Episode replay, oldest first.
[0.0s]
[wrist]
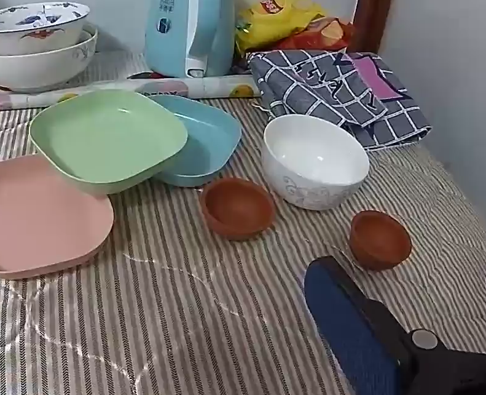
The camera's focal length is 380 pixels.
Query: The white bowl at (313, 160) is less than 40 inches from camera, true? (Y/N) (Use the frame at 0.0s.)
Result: Y
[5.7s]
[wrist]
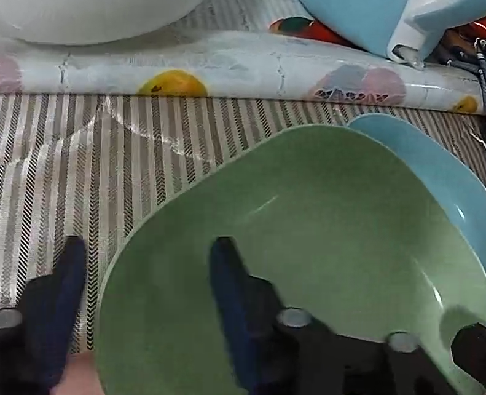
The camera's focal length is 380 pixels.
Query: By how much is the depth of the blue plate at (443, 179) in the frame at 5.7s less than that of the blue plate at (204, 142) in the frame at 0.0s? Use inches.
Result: 9.3 inches
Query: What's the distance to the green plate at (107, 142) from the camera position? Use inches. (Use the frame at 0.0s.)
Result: 14.9 inches
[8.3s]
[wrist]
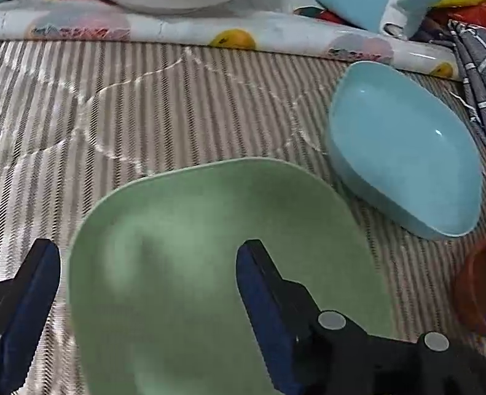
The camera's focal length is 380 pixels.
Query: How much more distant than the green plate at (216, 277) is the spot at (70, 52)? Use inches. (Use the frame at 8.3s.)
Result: 2.4 inches
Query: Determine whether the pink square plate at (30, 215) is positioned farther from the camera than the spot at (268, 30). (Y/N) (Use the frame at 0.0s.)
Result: N
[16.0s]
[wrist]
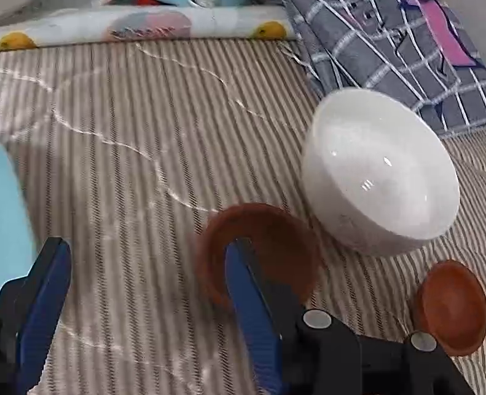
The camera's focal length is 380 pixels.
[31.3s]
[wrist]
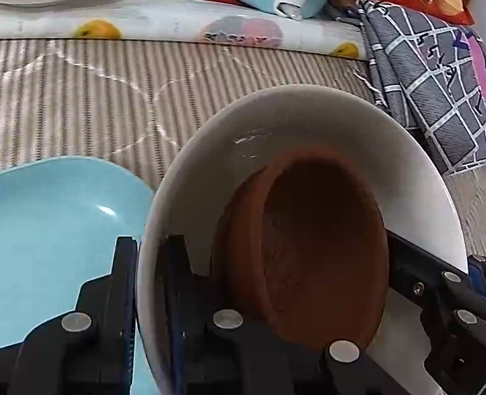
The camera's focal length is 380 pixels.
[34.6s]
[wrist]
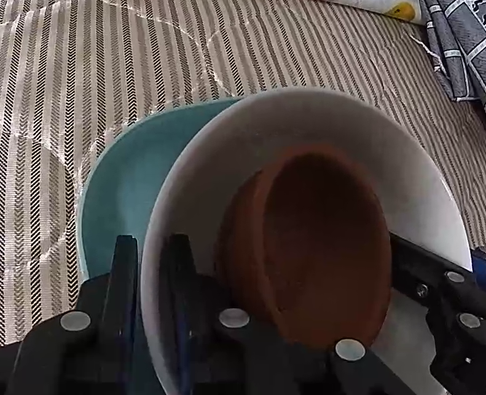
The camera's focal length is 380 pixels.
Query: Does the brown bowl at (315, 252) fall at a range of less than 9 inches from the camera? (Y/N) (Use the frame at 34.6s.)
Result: Y
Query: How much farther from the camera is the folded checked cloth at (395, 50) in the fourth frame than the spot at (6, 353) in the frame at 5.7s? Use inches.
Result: 11.6 inches
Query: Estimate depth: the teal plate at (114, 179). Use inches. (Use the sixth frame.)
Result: 5.3 inches
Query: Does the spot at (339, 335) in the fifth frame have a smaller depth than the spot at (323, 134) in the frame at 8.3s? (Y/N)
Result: Y
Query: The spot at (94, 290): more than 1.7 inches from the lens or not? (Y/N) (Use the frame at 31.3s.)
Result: Y
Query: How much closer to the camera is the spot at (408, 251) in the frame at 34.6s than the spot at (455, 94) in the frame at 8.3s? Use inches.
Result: 9.2 inches
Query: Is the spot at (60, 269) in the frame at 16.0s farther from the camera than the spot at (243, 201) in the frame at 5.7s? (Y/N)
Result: N
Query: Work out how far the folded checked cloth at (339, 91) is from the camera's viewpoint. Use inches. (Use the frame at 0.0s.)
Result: 21.9 inches
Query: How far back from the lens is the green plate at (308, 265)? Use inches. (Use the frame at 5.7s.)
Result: 6.5 inches
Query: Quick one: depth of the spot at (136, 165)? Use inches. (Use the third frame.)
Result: 8.7 inches
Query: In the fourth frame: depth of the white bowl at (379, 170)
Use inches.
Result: 11.3 inches
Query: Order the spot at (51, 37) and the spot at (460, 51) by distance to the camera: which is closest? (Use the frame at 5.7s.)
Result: The spot at (51, 37)
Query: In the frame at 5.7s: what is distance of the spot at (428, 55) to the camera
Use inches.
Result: 11.8 inches
